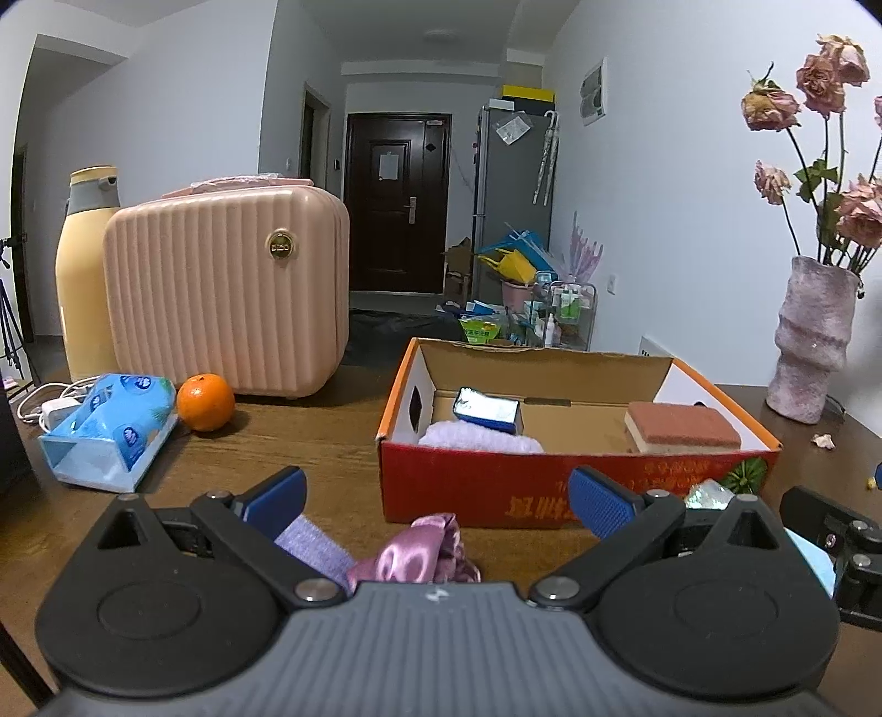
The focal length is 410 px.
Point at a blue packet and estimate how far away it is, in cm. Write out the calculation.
Position in the image: (488, 414)
Edges: (453, 402), (519, 419)
Size in pixels = √((519 − 453)² + (419 − 402)²) = 68 px
True size ≈ 5.6 cm
Depth = focal length × true size ÷ size in pixels = 410 × 5.6 ÷ 68 = 33.8 cm
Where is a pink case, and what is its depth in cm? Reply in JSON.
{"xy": [229, 293], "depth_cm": 38.5}
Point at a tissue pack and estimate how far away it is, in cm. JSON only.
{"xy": [108, 431], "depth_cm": 25.1}
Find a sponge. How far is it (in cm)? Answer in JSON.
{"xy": [681, 425], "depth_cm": 30.1}
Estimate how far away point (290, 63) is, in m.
2.271
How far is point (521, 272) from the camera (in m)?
2.465
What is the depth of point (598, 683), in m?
0.038
